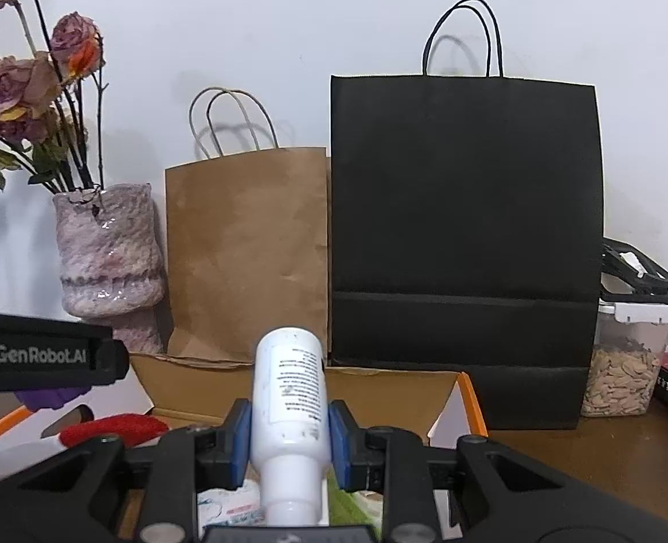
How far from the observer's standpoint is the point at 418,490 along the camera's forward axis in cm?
6.9

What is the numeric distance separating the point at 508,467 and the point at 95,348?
0.115 meters

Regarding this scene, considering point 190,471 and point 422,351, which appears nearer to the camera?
point 190,471

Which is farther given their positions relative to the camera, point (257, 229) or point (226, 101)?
point (226, 101)

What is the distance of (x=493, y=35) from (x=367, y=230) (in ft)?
0.971

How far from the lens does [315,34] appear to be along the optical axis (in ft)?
1.491

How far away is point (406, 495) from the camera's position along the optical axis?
0.067 meters

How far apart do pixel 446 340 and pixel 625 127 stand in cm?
35.5

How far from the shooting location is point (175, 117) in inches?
19.73

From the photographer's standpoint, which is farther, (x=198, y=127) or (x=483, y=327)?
(x=198, y=127)

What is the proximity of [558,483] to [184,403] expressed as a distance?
387 millimetres

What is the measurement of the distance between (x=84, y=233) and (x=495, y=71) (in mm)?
498

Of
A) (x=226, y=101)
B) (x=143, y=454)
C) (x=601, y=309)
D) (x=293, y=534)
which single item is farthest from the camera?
(x=226, y=101)

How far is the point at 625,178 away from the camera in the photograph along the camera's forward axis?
1.385 feet

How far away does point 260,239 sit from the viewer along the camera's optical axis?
1.441 ft

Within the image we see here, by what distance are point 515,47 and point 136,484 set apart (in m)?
0.530

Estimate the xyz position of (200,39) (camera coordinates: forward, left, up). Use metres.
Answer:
(0.477, 0.164, 0.306)

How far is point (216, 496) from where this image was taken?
22.0 centimetres

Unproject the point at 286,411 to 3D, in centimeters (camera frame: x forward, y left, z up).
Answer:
(12.2, 1.4, -4.2)

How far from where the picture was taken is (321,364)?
0.501ft

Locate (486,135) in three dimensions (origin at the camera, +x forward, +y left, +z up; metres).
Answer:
(0.345, -0.135, 0.121)

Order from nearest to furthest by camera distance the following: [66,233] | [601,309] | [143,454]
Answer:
[143,454]
[601,309]
[66,233]

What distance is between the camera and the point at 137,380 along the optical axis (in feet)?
1.277
